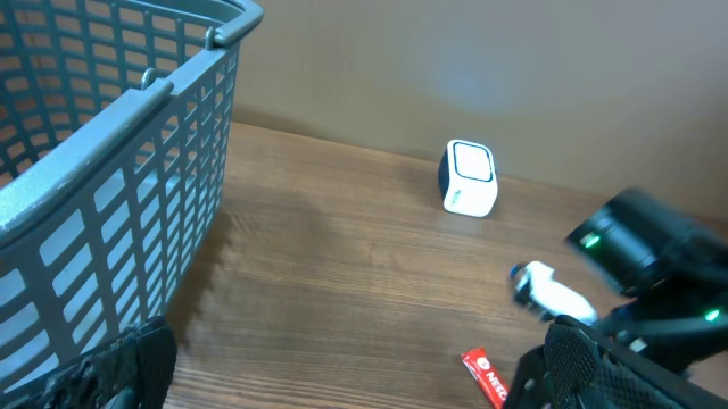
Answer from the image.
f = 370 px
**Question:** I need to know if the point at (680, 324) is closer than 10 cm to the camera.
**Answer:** no

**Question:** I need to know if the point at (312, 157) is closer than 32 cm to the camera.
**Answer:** no

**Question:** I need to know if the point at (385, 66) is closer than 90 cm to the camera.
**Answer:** yes

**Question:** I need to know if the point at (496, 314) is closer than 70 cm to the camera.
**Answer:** yes

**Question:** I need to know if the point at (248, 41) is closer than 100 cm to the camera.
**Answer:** yes

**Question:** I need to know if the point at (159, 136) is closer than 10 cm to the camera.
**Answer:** no

